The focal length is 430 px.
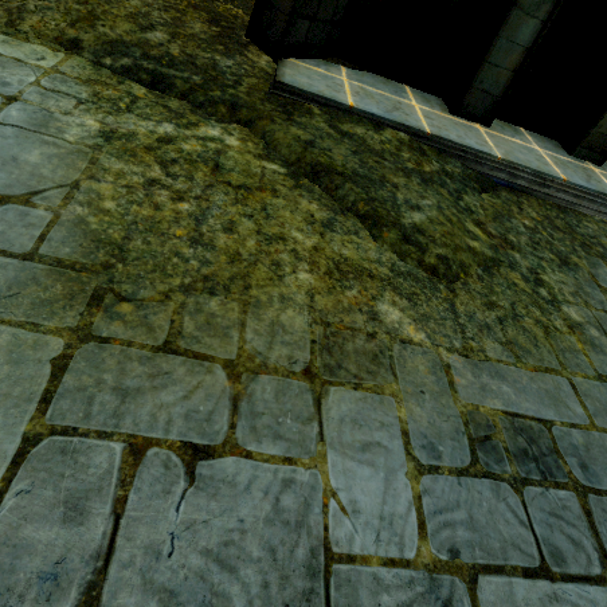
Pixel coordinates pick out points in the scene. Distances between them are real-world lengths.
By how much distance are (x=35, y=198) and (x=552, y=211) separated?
239 inches

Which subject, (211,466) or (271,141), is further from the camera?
(271,141)

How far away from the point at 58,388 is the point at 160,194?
175 cm

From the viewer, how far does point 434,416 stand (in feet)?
9.24

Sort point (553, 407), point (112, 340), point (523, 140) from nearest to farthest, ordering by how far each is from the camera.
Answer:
point (112, 340) < point (553, 407) < point (523, 140)

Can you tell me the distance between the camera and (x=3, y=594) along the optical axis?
5.44 feet

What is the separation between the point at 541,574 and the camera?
2.37m

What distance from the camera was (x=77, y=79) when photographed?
4.06 m

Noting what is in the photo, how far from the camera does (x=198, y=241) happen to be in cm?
316

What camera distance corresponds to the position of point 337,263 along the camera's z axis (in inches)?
138

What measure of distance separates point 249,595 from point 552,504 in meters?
1.89

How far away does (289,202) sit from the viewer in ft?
12.7

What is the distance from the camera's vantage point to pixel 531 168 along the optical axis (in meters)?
5.87

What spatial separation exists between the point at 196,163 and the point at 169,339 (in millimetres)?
1932

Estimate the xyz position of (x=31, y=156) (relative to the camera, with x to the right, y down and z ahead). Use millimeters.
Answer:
(-2033, -1113, 3160)

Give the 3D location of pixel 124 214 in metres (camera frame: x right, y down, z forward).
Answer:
(-1.30, -0.66, 3.09)

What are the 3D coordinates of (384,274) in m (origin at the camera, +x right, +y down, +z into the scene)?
(0.69, -0.26, 3.62)

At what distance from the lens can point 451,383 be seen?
304 centimetres

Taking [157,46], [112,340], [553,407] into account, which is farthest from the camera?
[157,46]

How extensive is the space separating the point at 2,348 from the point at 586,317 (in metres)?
4.73

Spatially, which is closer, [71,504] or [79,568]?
[79,568]

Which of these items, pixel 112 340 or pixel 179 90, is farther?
pixel 179 90

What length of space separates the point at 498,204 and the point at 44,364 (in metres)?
5.20
